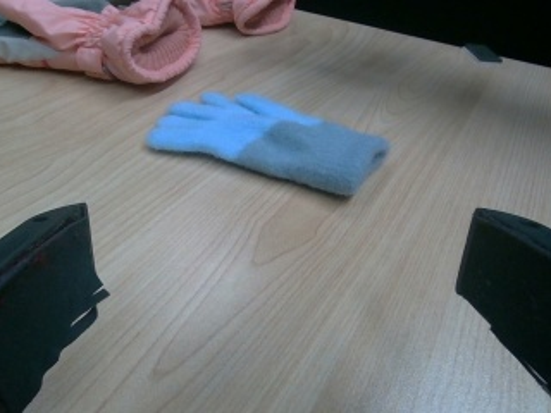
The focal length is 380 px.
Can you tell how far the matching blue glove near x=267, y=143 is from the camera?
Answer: about 208 mm
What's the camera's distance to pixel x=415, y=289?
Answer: about 160 mm
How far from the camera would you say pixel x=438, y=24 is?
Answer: about 431 mm
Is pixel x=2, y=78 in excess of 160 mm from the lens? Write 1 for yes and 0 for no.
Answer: 1
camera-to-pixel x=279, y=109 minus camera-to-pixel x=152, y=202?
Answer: about 64 mm
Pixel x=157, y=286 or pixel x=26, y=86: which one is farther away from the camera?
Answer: pixel x=26, y=86
